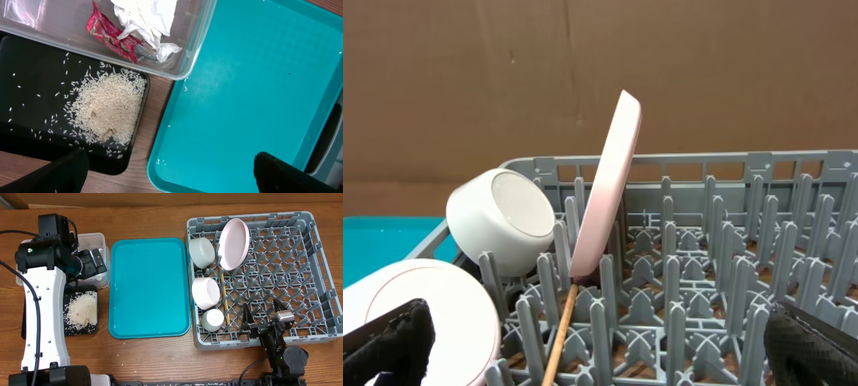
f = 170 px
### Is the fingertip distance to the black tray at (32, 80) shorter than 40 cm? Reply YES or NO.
YES

